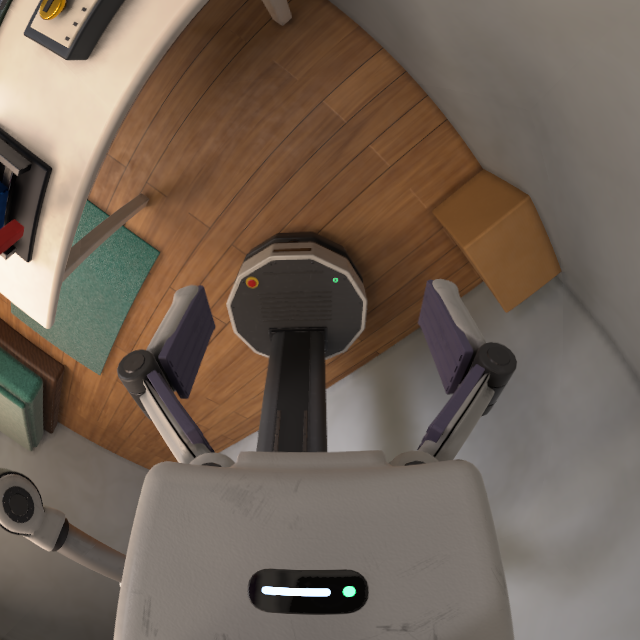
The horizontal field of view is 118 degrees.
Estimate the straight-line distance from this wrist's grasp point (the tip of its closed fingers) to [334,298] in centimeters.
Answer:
103.4

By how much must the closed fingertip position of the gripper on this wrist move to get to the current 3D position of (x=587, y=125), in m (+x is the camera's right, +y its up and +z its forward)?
(0.420, 0.296, 0.149)

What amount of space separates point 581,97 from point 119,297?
1.888 metres

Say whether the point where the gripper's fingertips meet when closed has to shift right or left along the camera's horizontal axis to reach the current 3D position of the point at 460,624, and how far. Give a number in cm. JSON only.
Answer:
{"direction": "right", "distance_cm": 2.4}

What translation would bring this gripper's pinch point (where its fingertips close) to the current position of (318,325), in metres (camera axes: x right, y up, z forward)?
(-0.004, -0.030, 1.115)

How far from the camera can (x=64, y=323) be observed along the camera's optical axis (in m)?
1.543

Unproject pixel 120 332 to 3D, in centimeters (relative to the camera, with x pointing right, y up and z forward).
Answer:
(-121.3, -7.6, 161.6)

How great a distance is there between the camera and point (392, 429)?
1366 mm

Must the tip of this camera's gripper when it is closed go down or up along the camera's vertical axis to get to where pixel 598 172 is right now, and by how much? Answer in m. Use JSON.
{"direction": "up", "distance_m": 0.253}

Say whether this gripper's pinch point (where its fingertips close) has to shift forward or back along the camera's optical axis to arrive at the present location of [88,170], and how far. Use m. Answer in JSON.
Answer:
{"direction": "forward", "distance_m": 0.246}

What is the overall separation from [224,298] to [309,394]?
0.727m

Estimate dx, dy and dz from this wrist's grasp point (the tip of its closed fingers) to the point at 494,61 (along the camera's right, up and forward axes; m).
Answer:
(0.330, 0.479, 0.235)

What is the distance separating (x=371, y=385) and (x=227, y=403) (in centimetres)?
103.7

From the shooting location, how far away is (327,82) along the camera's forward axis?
0.865 metres

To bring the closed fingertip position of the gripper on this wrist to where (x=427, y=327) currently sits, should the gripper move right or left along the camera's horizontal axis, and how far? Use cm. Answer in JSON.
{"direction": "right", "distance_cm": 4.9}

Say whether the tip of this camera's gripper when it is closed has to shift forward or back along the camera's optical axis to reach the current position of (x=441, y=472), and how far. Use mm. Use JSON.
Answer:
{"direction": "back", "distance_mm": 85}

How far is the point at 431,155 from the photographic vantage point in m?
1.033

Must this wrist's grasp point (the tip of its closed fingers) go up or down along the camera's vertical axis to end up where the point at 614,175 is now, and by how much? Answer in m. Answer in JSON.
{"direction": "up", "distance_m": 0.230}

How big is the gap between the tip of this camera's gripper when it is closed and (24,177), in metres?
0.643

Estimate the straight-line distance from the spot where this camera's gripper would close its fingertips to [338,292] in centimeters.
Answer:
101.9
